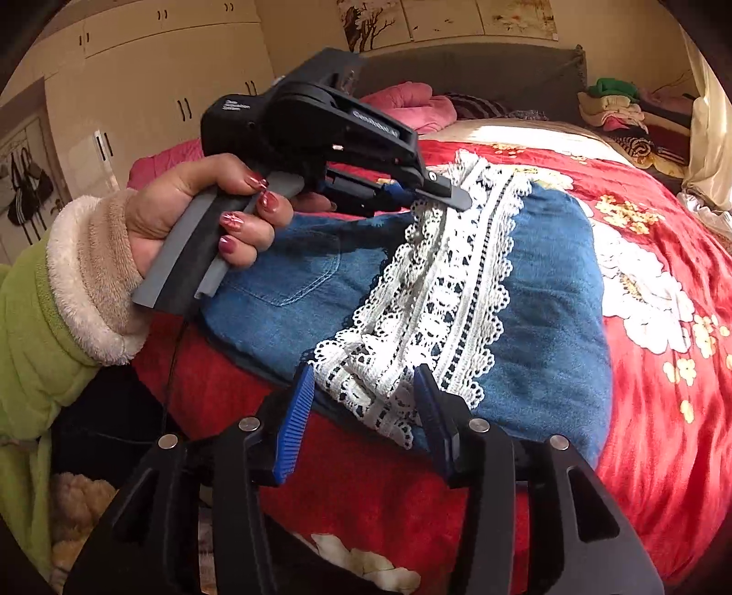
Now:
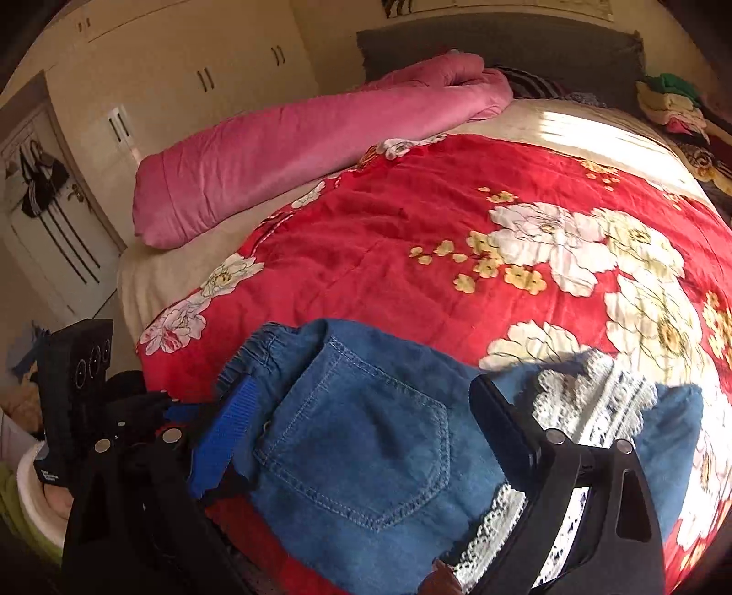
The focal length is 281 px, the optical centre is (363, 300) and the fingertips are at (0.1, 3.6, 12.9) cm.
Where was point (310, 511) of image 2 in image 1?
[229, 292]
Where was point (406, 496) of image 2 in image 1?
[305, 282]
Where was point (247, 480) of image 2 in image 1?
[193, 272]
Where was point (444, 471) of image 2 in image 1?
[335, 263]
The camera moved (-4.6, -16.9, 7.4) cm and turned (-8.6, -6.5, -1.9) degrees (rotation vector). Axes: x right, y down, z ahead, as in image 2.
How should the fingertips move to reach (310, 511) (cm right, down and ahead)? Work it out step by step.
Same point in image 1: (229, 292)
Lens distortion: too large to triangulate
Depth by eye: about 13.5 cm
Right of the camera: about -3.2 cm
Down from the camera: about 12.9 cm
Offset = (right, down, depth) - fingertips = (-3.2, 12.9, 13.5) - (0.1, 3.6, 12.9) = (-3.3, 9.3, 0.6) cm
Between the fingers? no
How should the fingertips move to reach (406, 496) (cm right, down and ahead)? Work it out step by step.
Same point in image 1: (305, 282)
Lens distortion: too large to triangulate
Depth by eye: about 14.1 cm
Right of the camera: about 2.6 cm
Down from the camera: about 12.1 cm
Offset = (right, down, depth) - fingertips = (2.6, 12.1, 14.1) - (0.1, 3.6, 12.9) = (2.5, 8.5, 1.2) cm
Between the fingers? no
